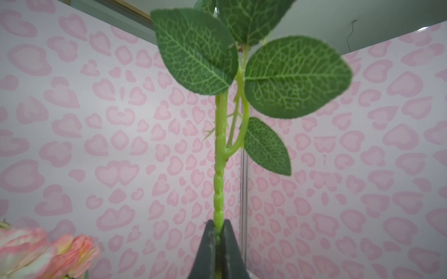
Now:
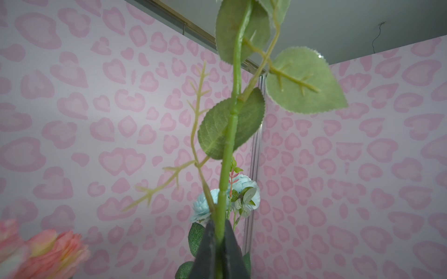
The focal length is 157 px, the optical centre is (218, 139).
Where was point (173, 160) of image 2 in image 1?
[166, 167]
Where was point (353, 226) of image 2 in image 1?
[333, 211]
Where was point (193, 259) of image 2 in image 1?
[192, 258]
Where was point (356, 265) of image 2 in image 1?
[339, 246]
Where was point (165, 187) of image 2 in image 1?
[160, 194]
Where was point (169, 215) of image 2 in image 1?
[166, 220]
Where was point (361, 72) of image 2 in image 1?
hidden
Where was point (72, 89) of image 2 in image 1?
[65, 110]
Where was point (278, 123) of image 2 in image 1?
hidden
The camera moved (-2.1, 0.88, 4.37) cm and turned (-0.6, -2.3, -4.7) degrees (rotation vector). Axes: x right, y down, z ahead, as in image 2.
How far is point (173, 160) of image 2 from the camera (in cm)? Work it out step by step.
In image 1: (166, 167)
Lens distortion: small
Without the rotation = (166, 167) rotated by (0.6, 2.3, 4.7) degrees = (171, 161)
Disparity in x = 171 − 173 = -2 px, too small to triangulate
Depth ≈ 56.4 cm
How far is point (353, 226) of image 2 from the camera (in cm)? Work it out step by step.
In image 1: (333, 211)
Lens distortion: small, but non-square pixels can throw off triangulation
Depth ≈ 52.7 cm
